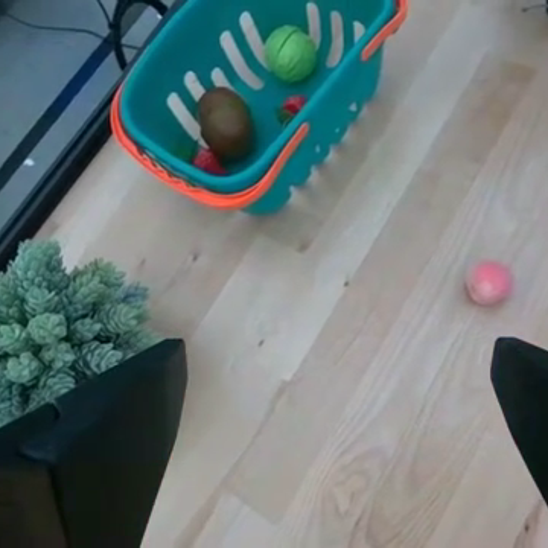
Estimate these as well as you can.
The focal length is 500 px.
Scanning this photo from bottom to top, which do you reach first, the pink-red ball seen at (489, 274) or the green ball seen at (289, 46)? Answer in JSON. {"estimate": "the pink-red ball"}
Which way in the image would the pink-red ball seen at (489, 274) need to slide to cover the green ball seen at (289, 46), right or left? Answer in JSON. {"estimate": "left"}
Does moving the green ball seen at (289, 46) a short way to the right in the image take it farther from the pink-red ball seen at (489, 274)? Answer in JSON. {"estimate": "no"}
